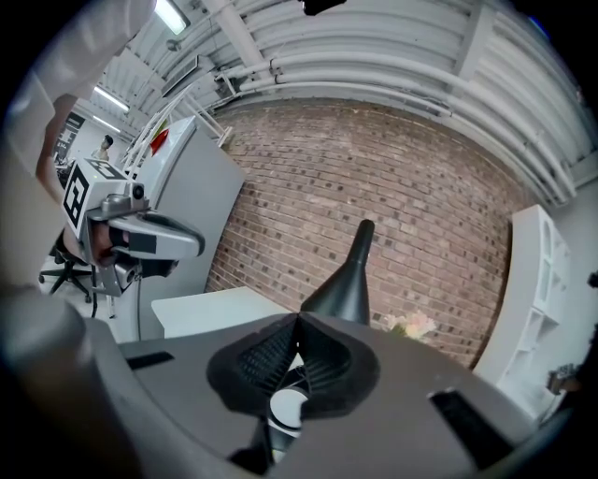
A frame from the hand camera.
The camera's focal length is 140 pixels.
| lamp in frame | Yes. |
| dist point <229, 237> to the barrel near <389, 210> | No barrel in view. |
| farther from lens, point <215, 203> or point <408, 288> | Point <215, 203>. |
| camera range to point <356, 280> | 0.249m. |
